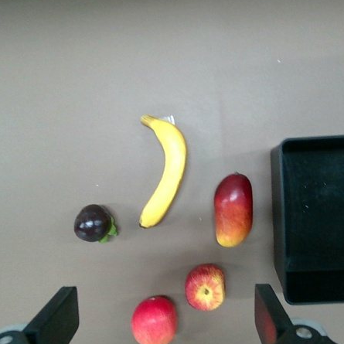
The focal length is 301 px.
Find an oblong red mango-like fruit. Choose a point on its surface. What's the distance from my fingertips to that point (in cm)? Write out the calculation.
Where the fingertips would meet: pixel (168, 292), depth ≈ 16.4 cm
Oblong red mango-like fruit: pixel (235, 209), depth ≈ 46.8 cm
Forward = object depth − fingertip depth = 46.8 − 16.4 = 30.4 cm
Right of the fingertips ≈ 8.5 cm
Down from the fingertips ≈ -1.4 cm
Distance = √(forward² + right² + down²) = √(30.4² + 8.5² + (-1.4)²) = 31.6 cm
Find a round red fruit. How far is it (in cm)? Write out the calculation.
Pixel: (155, 321)
Opposite edges: (130, 321), (177, 321)
Apparent span = 177 − 130 = 47 px
Actual span ≈ 7.7 cm
Distance = focal length × actual span ÷ apparent span = 301 × 7.7 ÷ 47 = 49.3 cm
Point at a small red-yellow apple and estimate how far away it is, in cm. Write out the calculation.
Pixel: (206, 286)
Opposite edges: (205, 264), (205, 310)
Apparent span = 310 − 264 = 46 px
Actual span ≈ 7.0 cm
Distance = focal length × actual span ÷ apparent span = 301 × 7.0 ÷ 46 = 45.8 cm
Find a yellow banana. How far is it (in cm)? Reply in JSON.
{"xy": [166, 168], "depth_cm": 49.1}
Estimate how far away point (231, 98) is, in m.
0.508
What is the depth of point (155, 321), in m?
0.482
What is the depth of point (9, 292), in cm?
55.5
